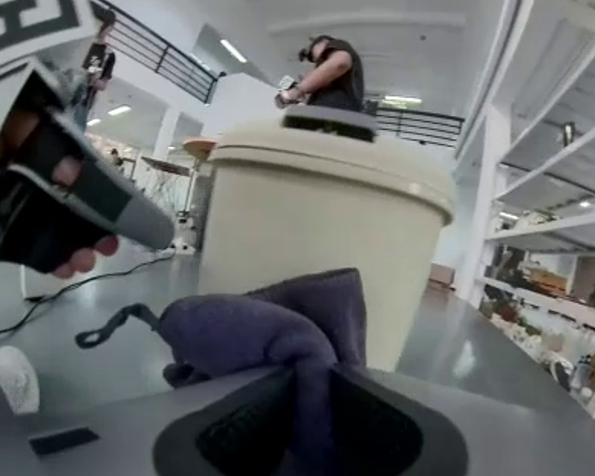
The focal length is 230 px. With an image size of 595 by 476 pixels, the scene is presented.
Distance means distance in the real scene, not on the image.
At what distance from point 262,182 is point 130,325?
0.590 meters

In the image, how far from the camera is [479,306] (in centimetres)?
201.8

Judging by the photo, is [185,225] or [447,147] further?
[447,147]

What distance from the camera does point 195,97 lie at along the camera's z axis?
486.4cm

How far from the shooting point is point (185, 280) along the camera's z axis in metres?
0.958

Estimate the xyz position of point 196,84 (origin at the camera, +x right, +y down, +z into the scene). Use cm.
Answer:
(-252.1, -379.6, 496.1)

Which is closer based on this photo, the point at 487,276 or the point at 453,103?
the point at 487,276

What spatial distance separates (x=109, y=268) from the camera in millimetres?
818

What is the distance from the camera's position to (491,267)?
176.9 cm

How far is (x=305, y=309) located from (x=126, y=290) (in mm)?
827

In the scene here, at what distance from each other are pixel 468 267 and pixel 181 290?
2.643 m

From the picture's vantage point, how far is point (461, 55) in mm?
4084

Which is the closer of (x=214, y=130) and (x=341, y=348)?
(x=341, y=348)

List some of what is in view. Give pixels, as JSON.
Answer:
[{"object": "purple cloth", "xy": [254, 325]}]

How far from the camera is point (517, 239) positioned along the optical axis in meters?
1.458

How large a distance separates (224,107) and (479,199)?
17.368 feet

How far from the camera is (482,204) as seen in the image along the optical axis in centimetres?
208.9

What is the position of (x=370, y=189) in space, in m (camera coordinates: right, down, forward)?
(0.045, -0.030, 0.136)
